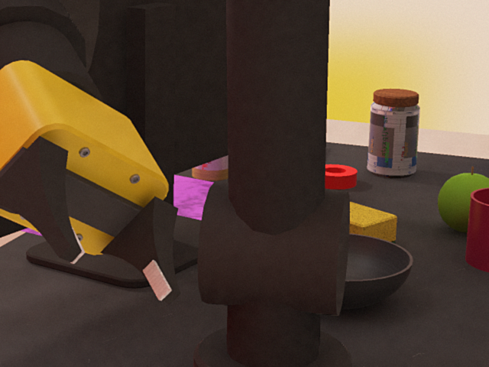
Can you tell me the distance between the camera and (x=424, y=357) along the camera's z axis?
3.440ft

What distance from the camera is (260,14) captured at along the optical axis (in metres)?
0.823

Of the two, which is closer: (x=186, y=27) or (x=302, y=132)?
(x=302, y=132)

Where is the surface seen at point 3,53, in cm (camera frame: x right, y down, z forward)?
(-11.5, -6.2, 54.7)

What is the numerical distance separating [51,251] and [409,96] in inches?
23.54

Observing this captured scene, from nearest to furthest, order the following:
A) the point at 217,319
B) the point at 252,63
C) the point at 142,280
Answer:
the point at 252,63, the point at 217,319, the point at 142,280

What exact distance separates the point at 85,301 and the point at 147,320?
0.081m

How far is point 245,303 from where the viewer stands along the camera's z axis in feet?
3.033

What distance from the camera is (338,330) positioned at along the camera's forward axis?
1103mm

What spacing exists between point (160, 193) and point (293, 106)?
322 mm

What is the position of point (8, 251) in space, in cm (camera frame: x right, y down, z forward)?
(-26.8, 7.7, 130.1)

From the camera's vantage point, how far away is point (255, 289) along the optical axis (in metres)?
0.906

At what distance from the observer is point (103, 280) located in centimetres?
120.9

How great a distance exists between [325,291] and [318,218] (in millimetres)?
58

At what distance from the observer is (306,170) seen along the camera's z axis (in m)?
0.880

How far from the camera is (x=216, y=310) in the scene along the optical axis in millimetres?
1144

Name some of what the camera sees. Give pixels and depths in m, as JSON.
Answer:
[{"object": "jar", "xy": [393, 133], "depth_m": 1.621}]

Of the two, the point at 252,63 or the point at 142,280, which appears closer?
the point at 252,63
